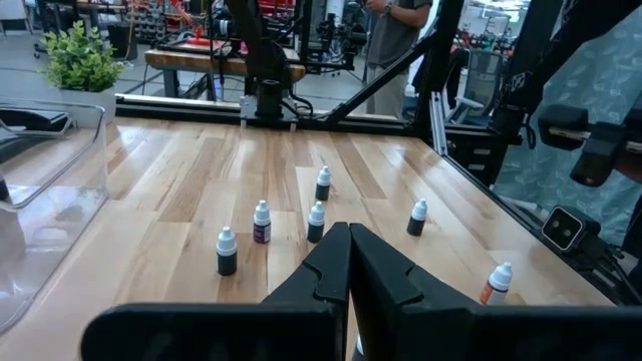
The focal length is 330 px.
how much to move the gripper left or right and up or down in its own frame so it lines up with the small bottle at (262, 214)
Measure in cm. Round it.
8 centimeters left, 9 centimeters down

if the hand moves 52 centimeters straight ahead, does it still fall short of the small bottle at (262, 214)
No

